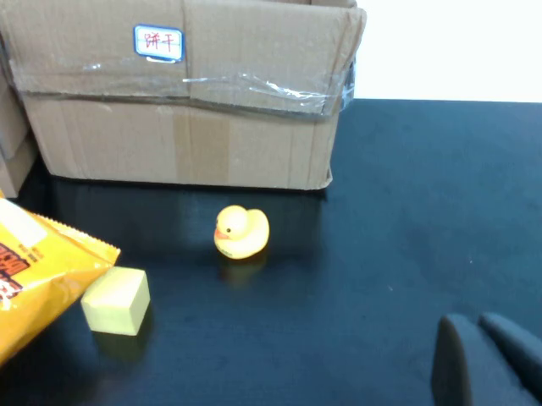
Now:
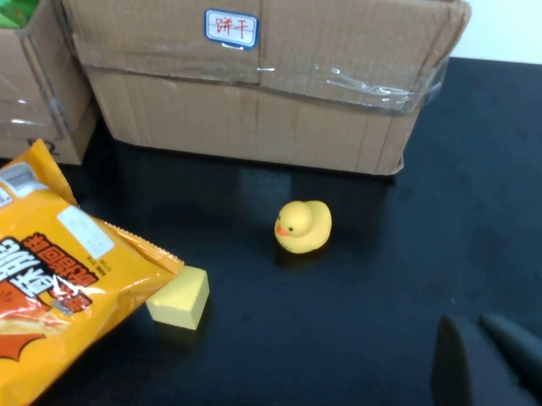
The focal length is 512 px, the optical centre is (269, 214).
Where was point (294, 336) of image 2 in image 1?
[238, 331]
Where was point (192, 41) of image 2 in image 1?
[123, 58]
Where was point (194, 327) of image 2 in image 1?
[134, 333]
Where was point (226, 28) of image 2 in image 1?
[154, 42]
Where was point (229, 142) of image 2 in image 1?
[166, 166]
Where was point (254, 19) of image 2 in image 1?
[179, 32]
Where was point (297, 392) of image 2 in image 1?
[244, 382]
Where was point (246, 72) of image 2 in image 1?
[176, 85]
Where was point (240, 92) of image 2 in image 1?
[172, 110]
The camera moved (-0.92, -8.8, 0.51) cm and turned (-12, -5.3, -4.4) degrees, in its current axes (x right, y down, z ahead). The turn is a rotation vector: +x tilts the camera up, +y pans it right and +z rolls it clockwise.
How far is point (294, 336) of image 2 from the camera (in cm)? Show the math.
Same point in image 1: (238, 331)
Lens distortion: small
With the camera's turn undone = (238, 331) rotated by (12, 5.3, 4.4) degrees = (281, 221)
Disparity in y = 221 - 336 = -115 px
Pixels from centre = 221 - 214 = 7 px
Depth = (focal length * move down - pixels from centre * move ahead) / disparity = (512 * (-8.8) - 7 * 0.51) / (-115) = (-4505.6 - 3.57) / (-115) = -4509.17 / (-115) = 39.2 cm
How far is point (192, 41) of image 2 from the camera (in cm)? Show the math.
Same point in image 1: (123, 58)
Lens distortion: small
With the camera's turn undone = (123, 58) rotated by (12, 5.3, 4.4) degrees = (179, -74)
Disparity in y = -74 - 41 = -115 px
Pixels from centre = -74 - 214 = -288 px
Depth = (focal length * move down - pixels from centre * move ahead) / disparity = (512 * (-8.8) - (-288) * 0.51) / (-115) = (-4505.6 - (-146.88)) / (-115) = -4358.72 / (-115) = 37.9 cm
